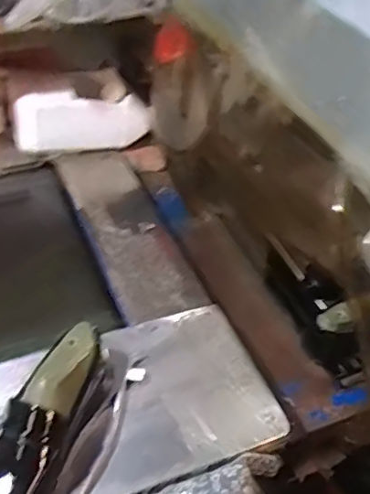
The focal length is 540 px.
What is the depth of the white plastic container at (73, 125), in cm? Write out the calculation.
Opposite edges: (13, 123), (149, 117)
Physical span ≈ 26.8 cm
Span in the image = √((149 − 13)² + (123 − 117)²) = 136 px
Distance = focal length × physical span ÷ span in the image = 540 × 26.8 ÷ 136 = 106.4 cm
